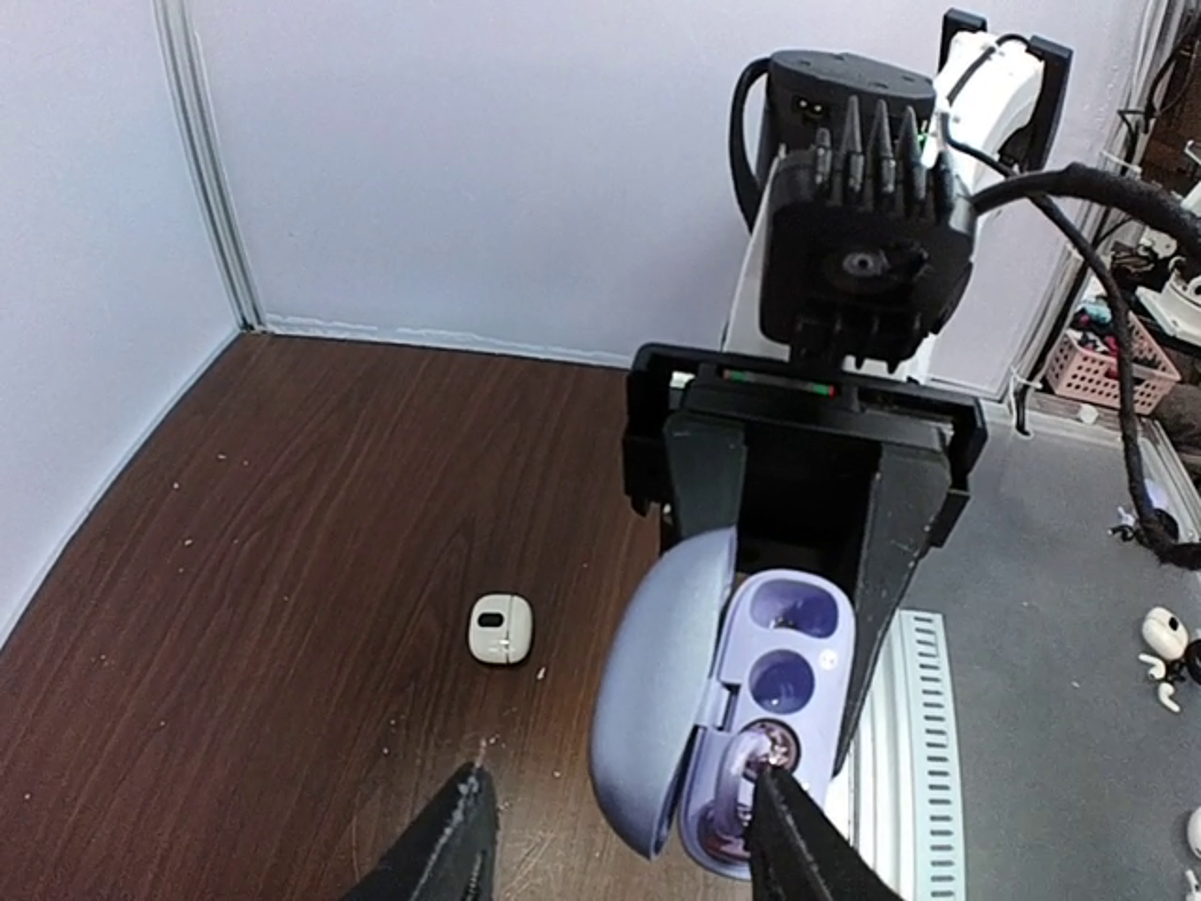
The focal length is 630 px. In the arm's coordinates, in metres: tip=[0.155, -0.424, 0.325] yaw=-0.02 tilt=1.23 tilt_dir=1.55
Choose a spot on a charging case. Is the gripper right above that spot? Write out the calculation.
Charging case: at (702, 671)
Spot straight below the gripper: (623, 797)
Gap right in the picture ≈ 0.014 m
Gap up in the picture ≈ 0.020 m
Picture right, in the arm's axes = (cos(yaw), sin(yaw)) = (cos(-0.02), sin(-0.02)) = (1.000, -0.020)
Picture up, in the arm's axes = (-sin(yaw), cos(yaw)) = (0.020, 1.000)
Move = gap right × picture right + gap up × picture up = 0.014 × (1.000, -0.020) + 0.020 × (0.020, 1.000) = (0.014, 0.020) m
Goal = tip + move = (0.155, -0.424) + (0.014, 0.020) = (0.169, -0.404) m
Distance to move = √(0.014² + 0.020²) = 0.024 m
Lined up (within 0.02 m)? 0.024 ≥ 0.02, so no
